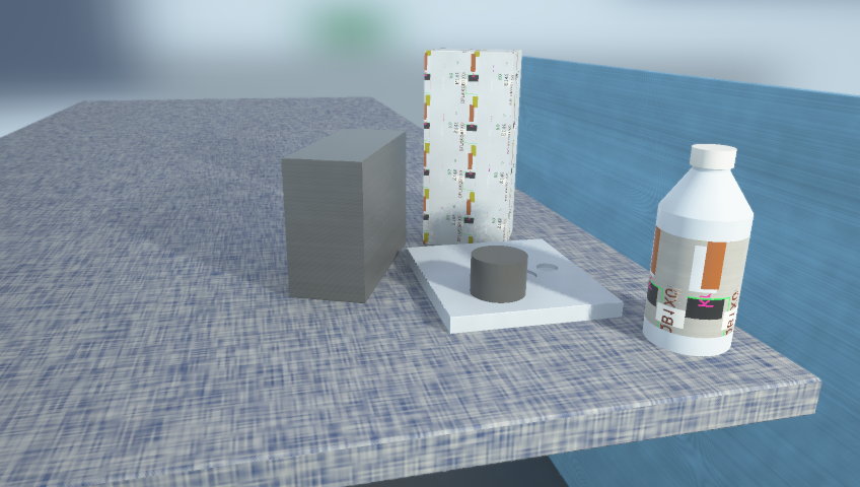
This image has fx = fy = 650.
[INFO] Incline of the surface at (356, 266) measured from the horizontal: 90 deg
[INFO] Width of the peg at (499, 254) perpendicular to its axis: 4.8 cm
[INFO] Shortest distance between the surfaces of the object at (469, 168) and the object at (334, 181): 1.9 cm
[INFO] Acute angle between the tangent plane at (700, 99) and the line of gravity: 0 deg
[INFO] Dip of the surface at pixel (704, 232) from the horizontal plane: 90 deg
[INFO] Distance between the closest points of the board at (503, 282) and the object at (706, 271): 2.1 cm
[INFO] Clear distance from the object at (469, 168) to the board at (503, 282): 0.6 cm
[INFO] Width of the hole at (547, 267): 2.1 cm
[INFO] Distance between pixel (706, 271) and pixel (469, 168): 29.1 cm
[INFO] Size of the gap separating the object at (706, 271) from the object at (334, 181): 23.4 cm
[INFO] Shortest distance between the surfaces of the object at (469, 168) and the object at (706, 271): 20.3 cm
